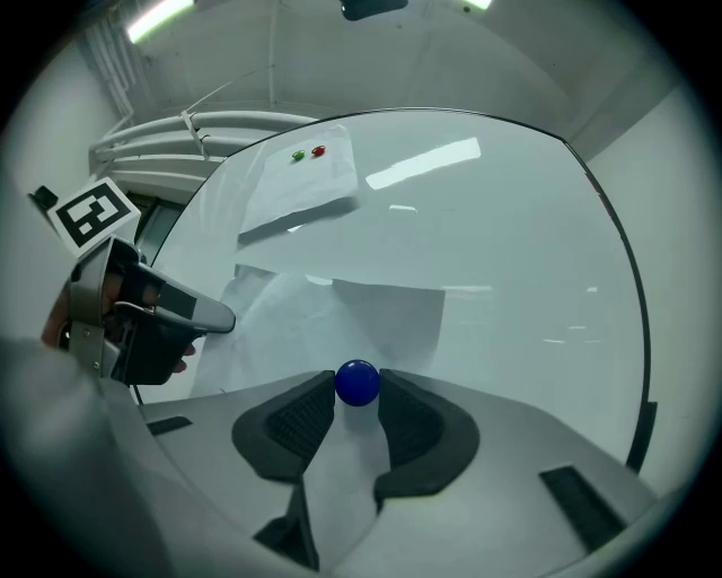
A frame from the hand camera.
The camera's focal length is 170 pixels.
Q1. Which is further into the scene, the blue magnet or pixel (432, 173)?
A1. pixel (432, 173)

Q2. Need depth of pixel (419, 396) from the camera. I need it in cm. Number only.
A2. 6.8

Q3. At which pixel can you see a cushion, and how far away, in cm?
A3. cushion not found

